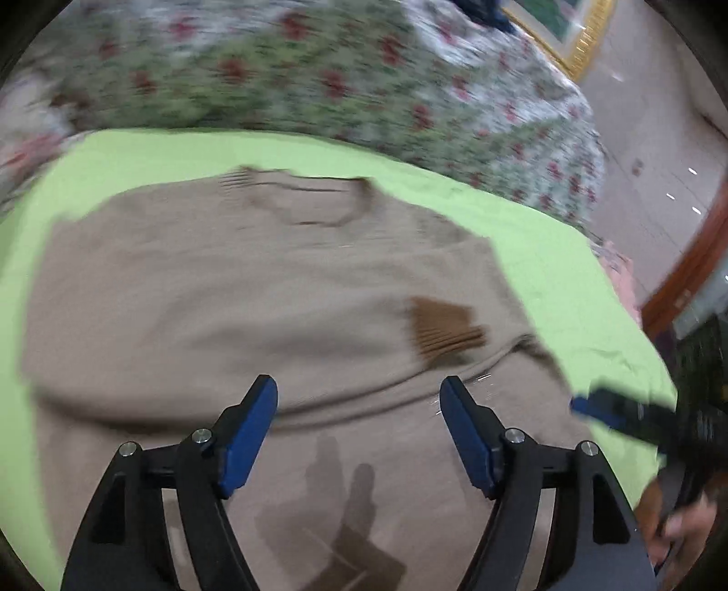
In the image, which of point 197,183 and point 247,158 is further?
point 247,158

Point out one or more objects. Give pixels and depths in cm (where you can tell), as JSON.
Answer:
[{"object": "brown ribbed cuff", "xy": [443, 329], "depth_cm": 25.2}, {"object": "tiled floor", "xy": [645, 136]}, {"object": "lime green sheet", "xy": [546, 272], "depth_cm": 45.0}, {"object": "beige knit sweater", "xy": [218, 296], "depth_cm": 20.6}]

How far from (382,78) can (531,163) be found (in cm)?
45.6

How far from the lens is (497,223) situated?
0.482 metres

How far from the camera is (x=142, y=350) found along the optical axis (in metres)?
0.156

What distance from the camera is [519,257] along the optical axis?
1.436 feet

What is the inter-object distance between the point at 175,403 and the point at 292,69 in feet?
1.452

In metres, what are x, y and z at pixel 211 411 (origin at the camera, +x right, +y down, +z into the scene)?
(-0.096, 0.068, 0.155)

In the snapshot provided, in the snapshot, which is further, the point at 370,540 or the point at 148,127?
the point at 148,127

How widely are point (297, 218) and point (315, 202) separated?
0.038 m

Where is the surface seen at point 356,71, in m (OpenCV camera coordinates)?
(-0.005, -0.362, 0.323)

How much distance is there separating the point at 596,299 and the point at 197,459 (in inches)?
28.89

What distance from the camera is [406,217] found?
13.96 inches

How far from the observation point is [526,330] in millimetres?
306

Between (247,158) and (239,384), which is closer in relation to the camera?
(239,384)

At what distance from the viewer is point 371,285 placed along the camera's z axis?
26.6cm

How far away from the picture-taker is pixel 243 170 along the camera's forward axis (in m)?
0.278

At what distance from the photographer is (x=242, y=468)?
0.069 m
